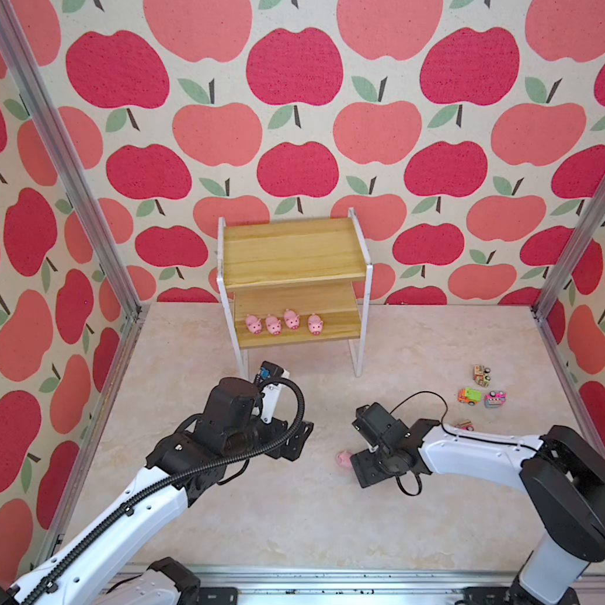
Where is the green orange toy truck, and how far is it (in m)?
(470, 397), 1.014 m
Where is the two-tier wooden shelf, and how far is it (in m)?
(301, 281), 0.817 m
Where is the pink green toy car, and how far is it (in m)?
(493, 400), 1.008 m
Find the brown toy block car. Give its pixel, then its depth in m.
(482, 375), 1.056 m
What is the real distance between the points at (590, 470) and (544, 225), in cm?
78.3
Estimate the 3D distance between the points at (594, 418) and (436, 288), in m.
0.52
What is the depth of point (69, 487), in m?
0.95
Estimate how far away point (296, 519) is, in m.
0.86
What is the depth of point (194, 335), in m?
1.17
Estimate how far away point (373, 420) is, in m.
0.74
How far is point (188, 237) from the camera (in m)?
1.09
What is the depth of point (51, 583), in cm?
41.7
